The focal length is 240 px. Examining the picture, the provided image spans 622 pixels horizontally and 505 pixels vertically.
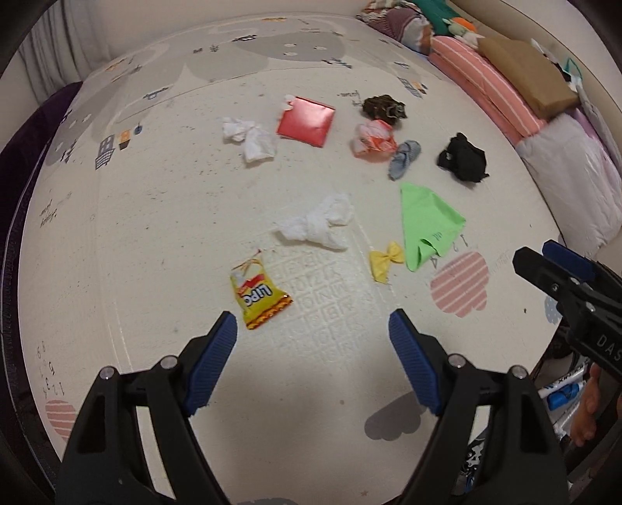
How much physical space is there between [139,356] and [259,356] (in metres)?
0.179

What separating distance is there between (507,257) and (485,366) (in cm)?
24.2

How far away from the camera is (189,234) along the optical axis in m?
0.317

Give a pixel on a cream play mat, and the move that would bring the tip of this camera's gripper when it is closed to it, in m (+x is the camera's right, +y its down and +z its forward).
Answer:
(156,233), offset (-0.240, -0.063, 0.178)

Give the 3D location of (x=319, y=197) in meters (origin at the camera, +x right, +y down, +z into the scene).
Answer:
(0.011, -0.085, 0.366)

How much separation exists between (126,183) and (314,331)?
1.365 ft

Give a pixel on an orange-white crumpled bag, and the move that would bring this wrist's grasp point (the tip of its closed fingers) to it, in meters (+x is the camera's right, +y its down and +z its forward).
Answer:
[373,138], offset (0.107, -0.232, 0.240)

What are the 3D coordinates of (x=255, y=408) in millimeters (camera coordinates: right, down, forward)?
(-73, 199, 250)

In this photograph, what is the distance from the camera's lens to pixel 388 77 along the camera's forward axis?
0.549 metres

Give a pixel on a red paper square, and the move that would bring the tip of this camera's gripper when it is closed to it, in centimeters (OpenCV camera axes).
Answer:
(306, 121), offset (-1.1, -27.2, 25.7)

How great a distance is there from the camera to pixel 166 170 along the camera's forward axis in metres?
0.348

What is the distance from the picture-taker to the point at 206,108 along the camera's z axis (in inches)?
15.92

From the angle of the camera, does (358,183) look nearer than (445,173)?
Yes

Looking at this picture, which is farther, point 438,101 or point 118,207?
point 438,101

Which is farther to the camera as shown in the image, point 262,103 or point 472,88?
point 472,88

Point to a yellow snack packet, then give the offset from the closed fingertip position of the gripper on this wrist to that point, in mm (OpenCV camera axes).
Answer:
(259, 295), offset (-64, 18, 148)

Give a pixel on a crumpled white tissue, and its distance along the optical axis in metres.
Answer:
(319,223), 0.318 metres

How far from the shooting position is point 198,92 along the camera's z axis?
423 mm

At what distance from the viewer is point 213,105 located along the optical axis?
0.410m

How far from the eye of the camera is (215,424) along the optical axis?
232mm

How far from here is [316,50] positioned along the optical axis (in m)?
0.574

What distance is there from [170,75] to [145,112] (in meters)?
0.208

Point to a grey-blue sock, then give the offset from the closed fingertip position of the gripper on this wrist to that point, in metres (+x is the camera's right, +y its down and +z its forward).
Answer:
(404, 158), offset (0.178, -0.214, 0.278)
